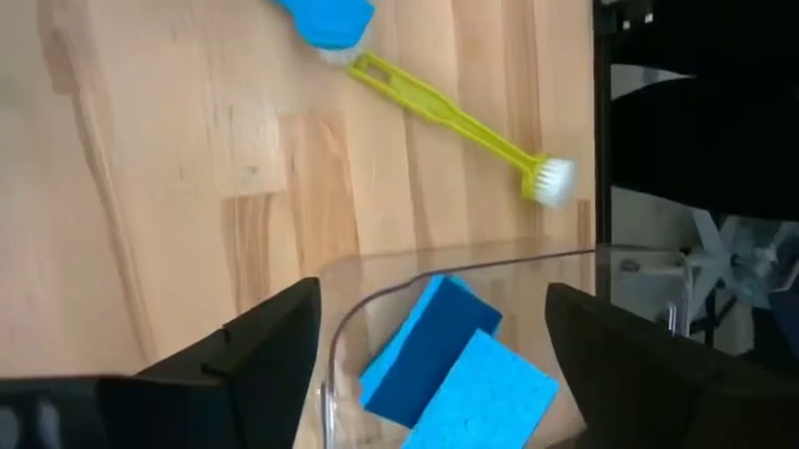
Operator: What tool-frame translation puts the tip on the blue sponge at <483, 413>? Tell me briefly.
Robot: It needs 1.7 in right, 6.1 in down and 4.6 in forward.
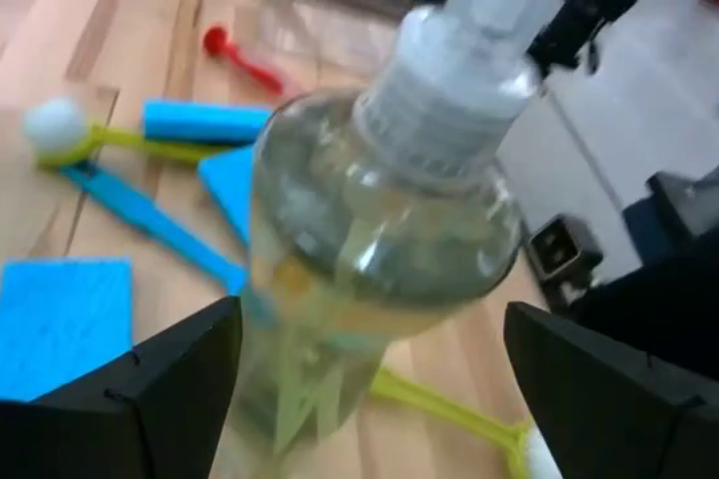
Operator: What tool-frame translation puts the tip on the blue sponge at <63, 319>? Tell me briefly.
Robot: It needs 6.4 in left, 2.5 in down and 4.2 in forward.
